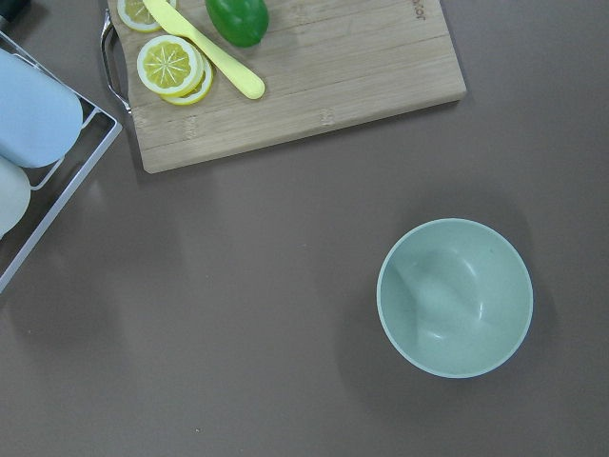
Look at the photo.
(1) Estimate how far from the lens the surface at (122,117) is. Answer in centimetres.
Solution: It's 44.7 cm away.
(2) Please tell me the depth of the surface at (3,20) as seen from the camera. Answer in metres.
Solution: 0.449 m.
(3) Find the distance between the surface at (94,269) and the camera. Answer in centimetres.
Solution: The depth is 42.9 cm.
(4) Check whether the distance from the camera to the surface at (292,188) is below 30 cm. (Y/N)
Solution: N
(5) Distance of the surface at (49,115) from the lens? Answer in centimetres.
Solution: Roughly 33.4 cm.
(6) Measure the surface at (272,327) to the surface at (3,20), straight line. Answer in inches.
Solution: Looks like 16.4 in.
